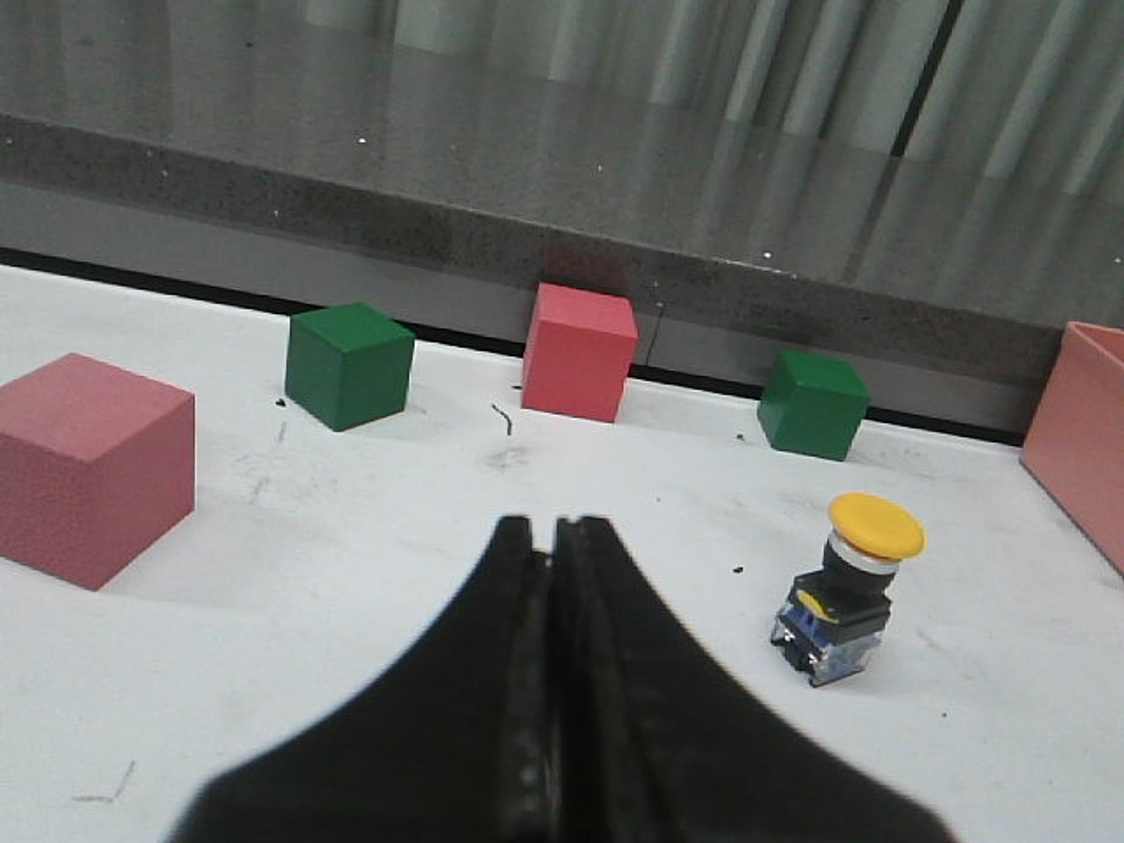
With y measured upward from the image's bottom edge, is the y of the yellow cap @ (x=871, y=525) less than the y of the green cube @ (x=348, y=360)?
yes
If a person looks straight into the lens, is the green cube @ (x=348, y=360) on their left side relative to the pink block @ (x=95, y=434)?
yes
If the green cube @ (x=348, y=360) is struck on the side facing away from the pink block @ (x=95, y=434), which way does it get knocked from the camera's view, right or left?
left
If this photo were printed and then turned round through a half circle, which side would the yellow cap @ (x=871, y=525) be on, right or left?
left
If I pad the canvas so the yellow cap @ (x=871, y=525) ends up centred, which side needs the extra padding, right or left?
right
